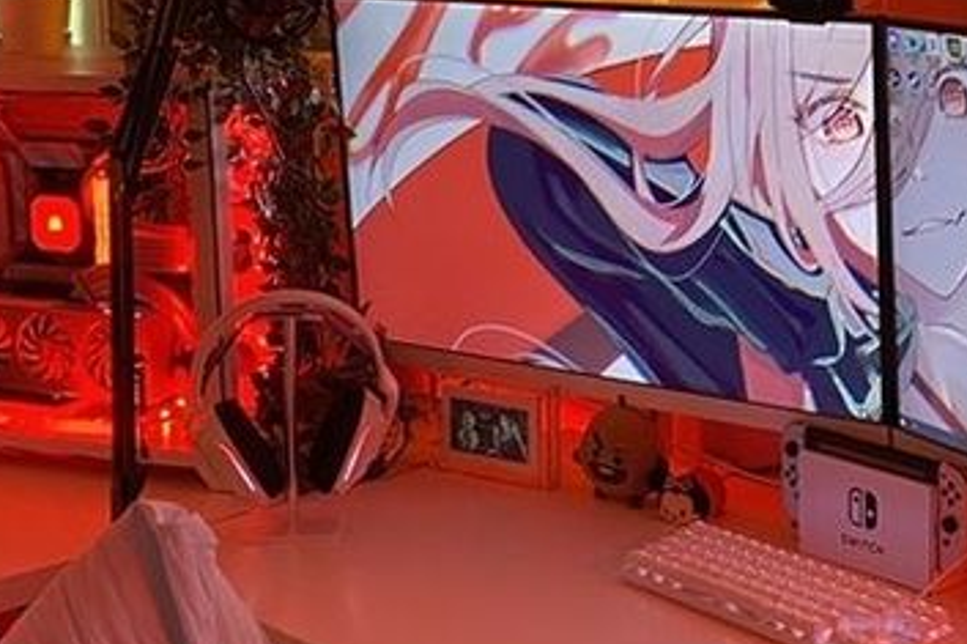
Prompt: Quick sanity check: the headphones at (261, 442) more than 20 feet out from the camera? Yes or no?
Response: No.

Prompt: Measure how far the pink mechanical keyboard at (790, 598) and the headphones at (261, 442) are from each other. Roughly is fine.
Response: 2 feet.

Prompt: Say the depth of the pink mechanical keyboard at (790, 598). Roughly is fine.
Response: 8 feet.

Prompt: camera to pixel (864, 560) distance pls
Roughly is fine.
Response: 8 feet.

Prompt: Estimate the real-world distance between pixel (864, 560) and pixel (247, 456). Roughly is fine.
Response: 2 feet.

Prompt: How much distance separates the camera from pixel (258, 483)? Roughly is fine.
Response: 9 feet.

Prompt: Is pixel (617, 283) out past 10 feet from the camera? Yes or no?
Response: No.

